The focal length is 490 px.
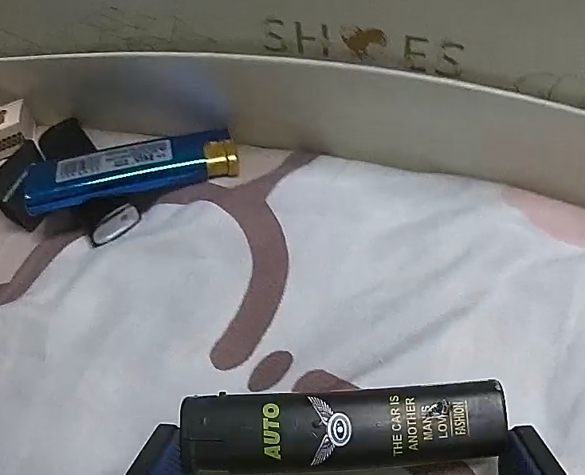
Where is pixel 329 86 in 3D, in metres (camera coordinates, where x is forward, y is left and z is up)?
(0.158, -0.011, 0.050)

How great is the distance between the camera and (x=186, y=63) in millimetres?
168

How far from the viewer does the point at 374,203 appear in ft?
0.546

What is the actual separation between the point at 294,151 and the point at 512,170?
0.081 metres

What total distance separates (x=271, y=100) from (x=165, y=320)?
84mm

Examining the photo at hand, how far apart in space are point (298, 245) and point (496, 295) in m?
0.065

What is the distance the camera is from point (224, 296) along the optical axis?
0.152m

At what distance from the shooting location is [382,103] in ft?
0.515

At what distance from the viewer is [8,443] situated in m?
0.130

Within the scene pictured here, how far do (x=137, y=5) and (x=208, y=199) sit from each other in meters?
0.077

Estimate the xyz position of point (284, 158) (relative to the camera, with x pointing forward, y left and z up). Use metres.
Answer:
(0.184, 0.003, 0.030)

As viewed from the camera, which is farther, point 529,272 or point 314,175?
point 314,175

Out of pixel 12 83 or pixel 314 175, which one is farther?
pixel 12 83

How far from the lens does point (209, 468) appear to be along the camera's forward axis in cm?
10.5

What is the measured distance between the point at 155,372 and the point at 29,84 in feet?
0.506

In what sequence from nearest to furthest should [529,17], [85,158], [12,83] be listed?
[529,17]
[85,158]
[12,83]

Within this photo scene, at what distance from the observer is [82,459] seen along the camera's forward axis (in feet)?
0.410

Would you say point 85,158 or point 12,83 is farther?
point 12,83

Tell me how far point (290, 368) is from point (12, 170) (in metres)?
0.143

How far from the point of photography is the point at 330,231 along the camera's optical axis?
0.161m

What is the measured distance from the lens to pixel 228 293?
15.2 centimetres

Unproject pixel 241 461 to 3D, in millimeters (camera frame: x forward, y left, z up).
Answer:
(103, 13, -50)

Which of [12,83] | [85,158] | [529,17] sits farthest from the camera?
[12,83]
